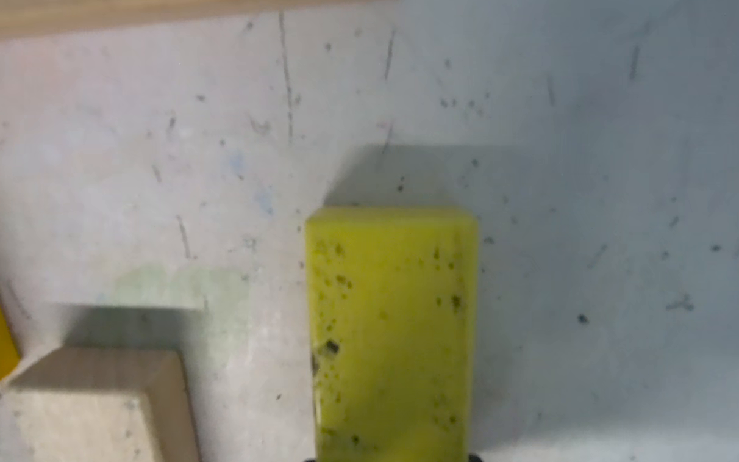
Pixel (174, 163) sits 83 mm from the camera.
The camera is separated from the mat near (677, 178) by 78 mm.
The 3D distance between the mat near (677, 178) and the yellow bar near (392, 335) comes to 62 mm.
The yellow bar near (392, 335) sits 69 mm from the camera.
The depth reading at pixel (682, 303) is 85 mm.
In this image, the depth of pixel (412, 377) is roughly 70 mm.
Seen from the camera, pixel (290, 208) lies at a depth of 84 mm.
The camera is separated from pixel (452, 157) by 79 mm.
